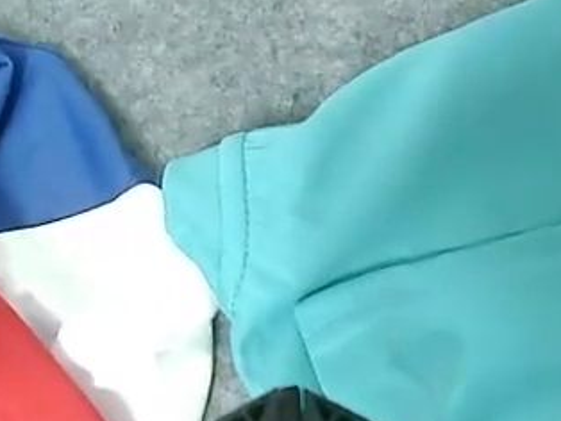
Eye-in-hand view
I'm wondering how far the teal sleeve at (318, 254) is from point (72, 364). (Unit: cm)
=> 8.3
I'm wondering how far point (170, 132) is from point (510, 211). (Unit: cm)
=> 12.3
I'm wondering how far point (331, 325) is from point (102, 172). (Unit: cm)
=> 9.9
